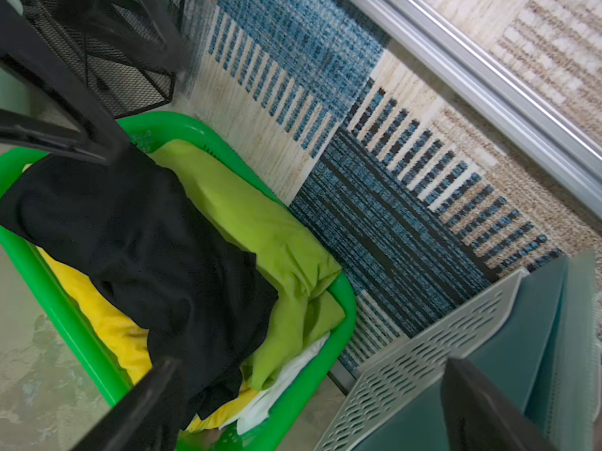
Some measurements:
Question: Report fingertip-to-black fabric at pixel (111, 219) range.
Answer: 0.279 m

Question: Estimate the distance from the camera to the lime-green cloth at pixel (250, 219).
Answer: 0.395 m

Question: For alignment with the lime-green cloth, what lateral step should the arm take?
Answer: Left 0.077 m

